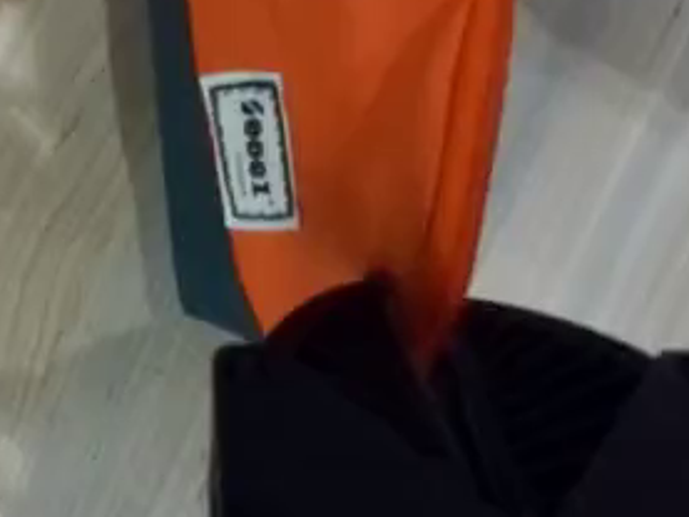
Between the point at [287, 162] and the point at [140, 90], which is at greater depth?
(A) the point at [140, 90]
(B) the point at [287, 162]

A

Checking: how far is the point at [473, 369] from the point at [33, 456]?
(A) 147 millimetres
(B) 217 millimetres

A

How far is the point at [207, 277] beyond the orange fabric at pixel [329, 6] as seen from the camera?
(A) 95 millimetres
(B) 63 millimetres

B

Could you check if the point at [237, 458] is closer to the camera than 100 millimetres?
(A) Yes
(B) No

B

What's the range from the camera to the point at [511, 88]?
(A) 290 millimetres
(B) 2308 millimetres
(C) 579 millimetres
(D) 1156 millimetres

A

